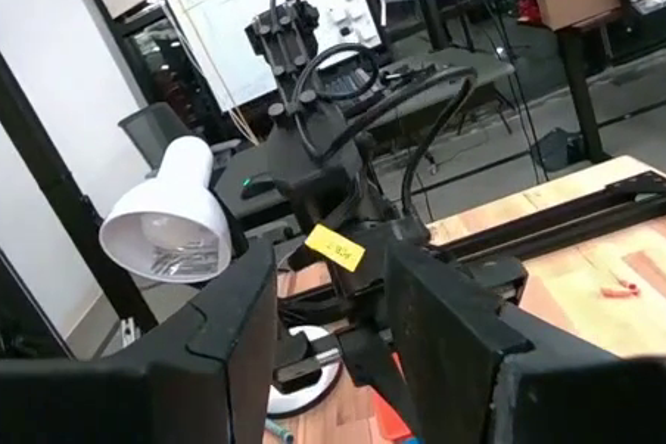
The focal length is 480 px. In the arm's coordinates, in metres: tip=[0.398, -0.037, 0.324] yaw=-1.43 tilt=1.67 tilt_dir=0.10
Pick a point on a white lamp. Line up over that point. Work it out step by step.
White lamp: pixel (164, 229)
Spot straight below the gripper: below the image
Error right in the image ~ -0.180 m
Error up in the image ~ 0.360 m
Image right, in the arm's axes = (cos(yaw), sin(yaw)) = (cos(-1.43), sin(-1.43)) = (0.140, -0.990)
Image up, in the arm's axes = (-sin(yaw), cos(yaw)) = (0.990, 0.140)
Move = error right * image right + error up * image up = -0.180 * (0.140, -0.990) + 0.360 * (0.990, 0.140) = (0.331, 0.229) m
New position = tip + move = (0.398, -0.037) + (0.331, 0.229) = (0.729, 0.192) m
Distance to move = sqrt(0.331**2 + 0.229**2) = 0.402 m
Already lined up (within 0.02 m)? 0.402 >= 0.02, so no
